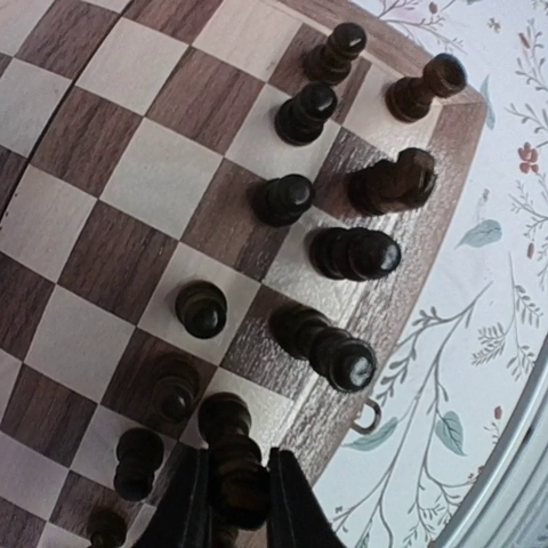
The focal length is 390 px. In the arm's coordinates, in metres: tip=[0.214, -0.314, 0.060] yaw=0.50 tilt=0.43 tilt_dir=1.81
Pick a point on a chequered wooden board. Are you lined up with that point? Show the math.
Chequered wooden board: pixel (119, 137)
Spot straight below the gripper: (232, 440)
Error right in the picture ≈ -0.034 m
Error up in the picture ≈ 0.094 m
Picture right, in the arm's axes = (cos(yaw), sin(yaw)) = (cos(0.50), sin(0.50)) = (0.878, 0.479)
Picture up, in the arm's axes = (-sin(yaw), cos(yaw)) = (-0.479, 0.878)
Move = error right · picture right + error up · picture up = -0.034 · (0.878, 0.479) + 0.094 · (-0.479, 0.878) = (-0.075, 0.066) m
Goal = tip + move = (0.214, -0.314) + (-0.075, 0.066) = (0.139, -0.248) m
Length of the move = √((-0.075)² + 0.066²) = 0.100 m
Lined up (within 0.02 m)? 0.100 ≥ 0.02, so no
